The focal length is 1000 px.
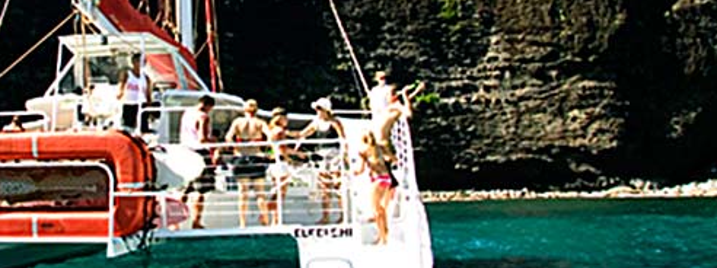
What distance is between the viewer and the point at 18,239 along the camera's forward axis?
1014 centimetres

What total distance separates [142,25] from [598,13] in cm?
3484

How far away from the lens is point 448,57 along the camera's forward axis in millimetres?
48042

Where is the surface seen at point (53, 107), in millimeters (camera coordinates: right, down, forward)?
(-4321, -401, 13796)

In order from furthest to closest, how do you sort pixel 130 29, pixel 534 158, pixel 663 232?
pixel 534 158, pixel 663 232, pixel 130 29

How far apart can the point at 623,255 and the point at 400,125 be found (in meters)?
10.1

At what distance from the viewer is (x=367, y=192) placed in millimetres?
10408

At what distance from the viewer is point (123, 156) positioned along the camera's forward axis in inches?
393

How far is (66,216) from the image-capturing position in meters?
10.1

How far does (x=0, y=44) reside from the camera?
4246 cm

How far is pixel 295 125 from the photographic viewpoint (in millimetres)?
20190

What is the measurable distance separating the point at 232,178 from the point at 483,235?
15542 millimetres

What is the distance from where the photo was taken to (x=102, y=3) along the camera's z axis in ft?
46.8

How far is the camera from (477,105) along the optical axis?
154 ft

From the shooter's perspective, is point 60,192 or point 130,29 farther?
point 130,29

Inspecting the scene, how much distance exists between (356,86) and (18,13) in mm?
15783

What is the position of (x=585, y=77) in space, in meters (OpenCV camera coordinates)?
(9.97, -2.44, 47.11)

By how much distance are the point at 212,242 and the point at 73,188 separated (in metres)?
12.6

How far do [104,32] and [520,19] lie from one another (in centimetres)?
3562

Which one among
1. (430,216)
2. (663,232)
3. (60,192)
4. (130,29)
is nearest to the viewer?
(60,192)

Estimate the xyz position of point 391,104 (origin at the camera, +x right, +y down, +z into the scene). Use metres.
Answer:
(0.32, -0.31, 10.69)

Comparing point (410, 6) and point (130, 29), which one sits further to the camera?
point (410, 6)

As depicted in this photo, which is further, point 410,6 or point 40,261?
point 410,6
